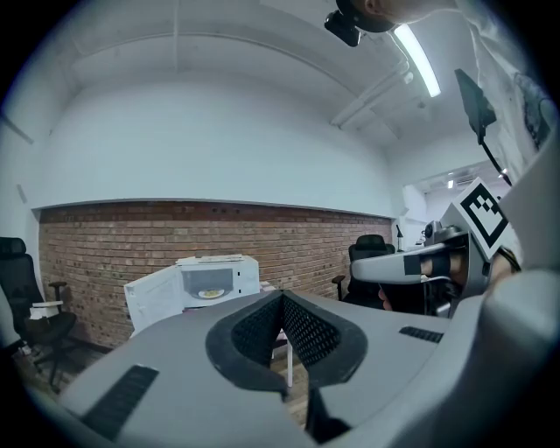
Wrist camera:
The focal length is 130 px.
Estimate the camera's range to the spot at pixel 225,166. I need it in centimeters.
~95.4 centimeters
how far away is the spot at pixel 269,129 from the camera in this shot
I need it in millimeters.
~1160 millimeters
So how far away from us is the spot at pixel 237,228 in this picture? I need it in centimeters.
~107.8 centimeters
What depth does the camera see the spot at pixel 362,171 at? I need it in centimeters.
~177.6 centimeters
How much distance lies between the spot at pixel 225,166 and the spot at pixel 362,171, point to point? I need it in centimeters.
~193.5 centimeters
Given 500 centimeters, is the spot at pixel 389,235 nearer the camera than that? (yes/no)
yes
